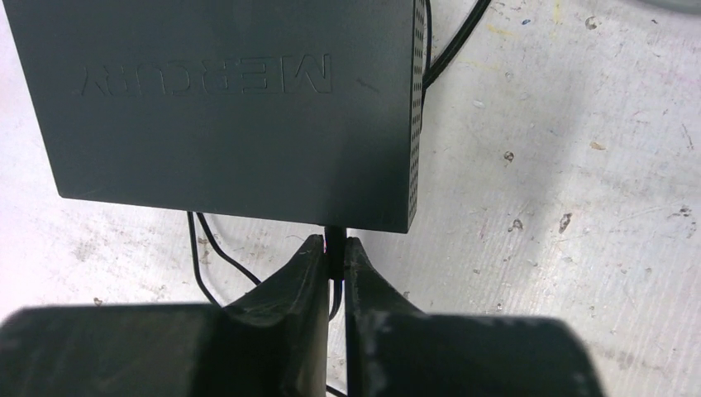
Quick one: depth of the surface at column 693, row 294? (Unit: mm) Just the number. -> 176
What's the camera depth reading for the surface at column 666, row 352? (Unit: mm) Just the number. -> 179
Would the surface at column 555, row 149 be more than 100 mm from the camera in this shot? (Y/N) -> Y
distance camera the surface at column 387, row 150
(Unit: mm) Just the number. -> 111
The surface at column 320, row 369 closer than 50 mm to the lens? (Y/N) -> N
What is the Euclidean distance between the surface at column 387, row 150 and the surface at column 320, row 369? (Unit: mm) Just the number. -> 67
